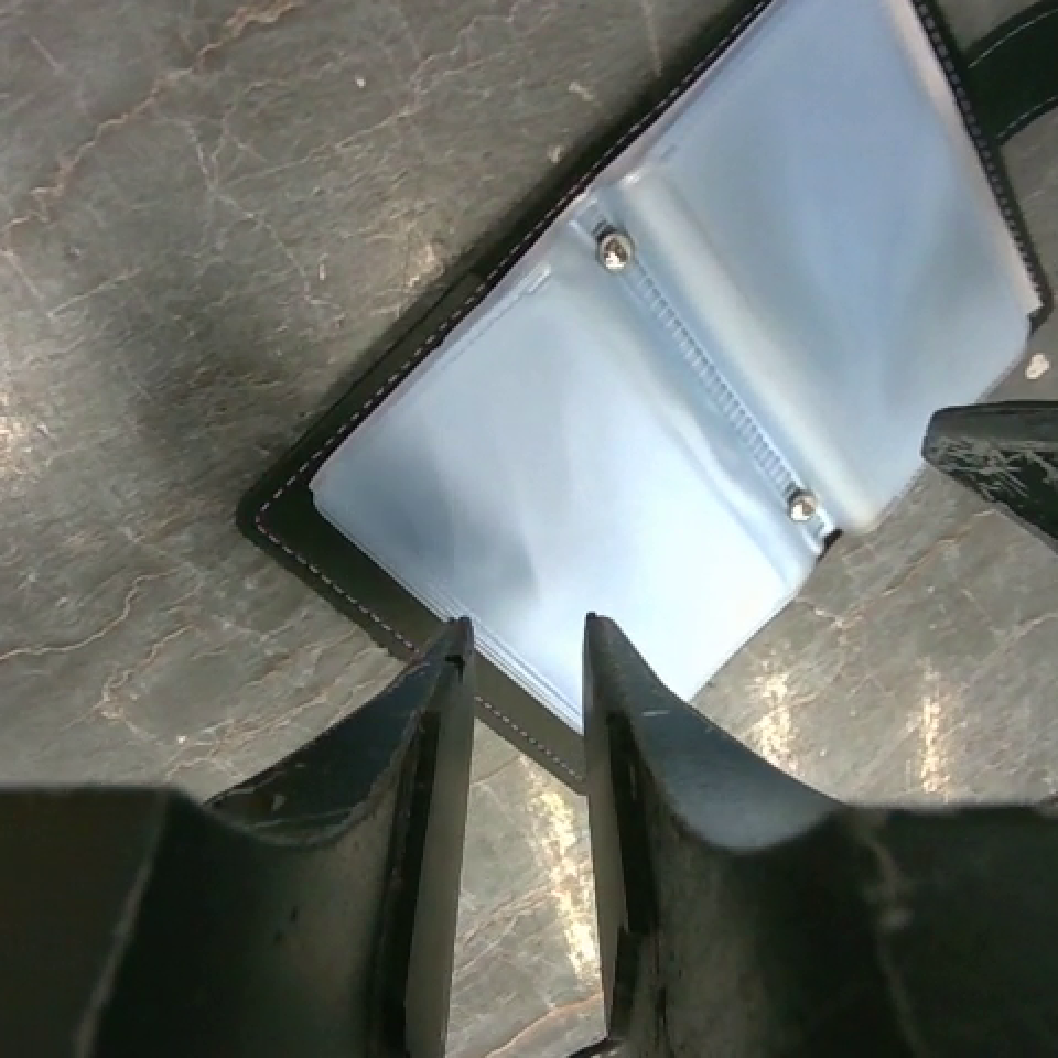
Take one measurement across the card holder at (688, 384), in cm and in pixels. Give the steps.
Real size ≈ 15.2 cm
Edge pixels: (405, 651), (968, 117)
Size in the image = √((968 - 405)² + (651 - 117)²) = 776 px
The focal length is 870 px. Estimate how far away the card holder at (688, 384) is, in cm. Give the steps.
Depth = focal length · real size / size in the image = 870 · 15.2 / 776 = 17.0 cm
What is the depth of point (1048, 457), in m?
0.141
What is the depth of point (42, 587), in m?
0.139
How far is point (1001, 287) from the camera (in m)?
0.186
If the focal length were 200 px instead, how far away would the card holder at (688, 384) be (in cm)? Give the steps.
Depth = focal length · real size / size in the image = 200 · 15.2 / 776 = 3.9 cm
